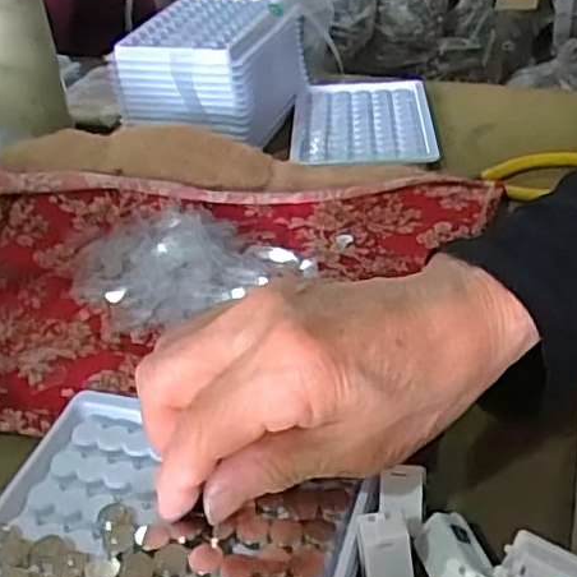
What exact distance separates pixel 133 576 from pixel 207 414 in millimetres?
62

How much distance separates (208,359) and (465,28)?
1623 mm

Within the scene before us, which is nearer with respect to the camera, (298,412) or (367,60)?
(298,412)

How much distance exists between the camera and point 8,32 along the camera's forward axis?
1.630 feet

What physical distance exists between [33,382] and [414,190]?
22.9 centimetres

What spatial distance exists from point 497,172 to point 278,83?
193 mm

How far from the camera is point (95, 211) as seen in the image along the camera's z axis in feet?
1.42

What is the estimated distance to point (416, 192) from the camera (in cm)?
43.0

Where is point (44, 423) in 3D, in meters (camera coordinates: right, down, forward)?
(-0.105, 0.058, 0.328)

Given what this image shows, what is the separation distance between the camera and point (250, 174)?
0.45 metres

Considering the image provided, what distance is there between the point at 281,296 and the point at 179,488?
71 millimetres

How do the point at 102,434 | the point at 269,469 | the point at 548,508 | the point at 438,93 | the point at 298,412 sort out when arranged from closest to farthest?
the point at 298,412
the point at 269,469
the point at 548,508
the point at 102,434
the point at 438,93

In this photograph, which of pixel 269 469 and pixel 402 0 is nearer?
pixel 269 469

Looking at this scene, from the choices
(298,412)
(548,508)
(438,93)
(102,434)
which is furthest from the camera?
(438,93)

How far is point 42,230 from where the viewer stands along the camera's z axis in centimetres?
43.0

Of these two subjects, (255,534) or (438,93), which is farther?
(438,93)

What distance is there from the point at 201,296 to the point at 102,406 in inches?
3.18

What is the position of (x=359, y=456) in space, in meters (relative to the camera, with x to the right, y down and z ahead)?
(0.023, 0.053, 0.239)

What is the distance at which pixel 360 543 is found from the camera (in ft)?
0.81

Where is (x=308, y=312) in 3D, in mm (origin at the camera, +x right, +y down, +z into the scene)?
(6, 7, 235)

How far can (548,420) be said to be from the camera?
29.1cm

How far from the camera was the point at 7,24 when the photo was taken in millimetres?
495

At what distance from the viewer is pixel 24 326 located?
38.3 centimetres
